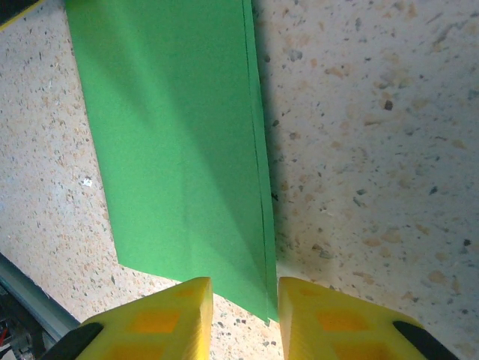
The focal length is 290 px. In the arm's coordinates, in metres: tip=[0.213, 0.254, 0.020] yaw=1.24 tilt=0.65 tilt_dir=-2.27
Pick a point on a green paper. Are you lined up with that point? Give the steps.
Green paper: pixel (168, 69)
Where the gripper would land if lowered vertically: (263, 276)
Gap right in the image: about -0.038 m
Gap up in the image: about 0.071 m
Image right, in the arm's axes = (cos(yaw), sin(yaw)) = (cos(1.24), sin(1.24)) = (0.325, 0.946)
Image up, in the arm's axes = (-sin(yaw), cos(yaw)) = (-0.946, 0.325)
Move = gap right * image right + gap up * image up = -0.038 * (0.325, 0.946) + 0.071 * (-0.946, 0.325) = (-0.080, -0.013) m
New position = tip + move = (0.213, 0.254) + (-0.080, -0.013) = (0.133, 0.241) m
Distance to move = sqrt((-0.080)^2 + (-0.013)^2) = 0.081 m
Lined up (within 0.02 m)? 0.081 >= 0.02, so no
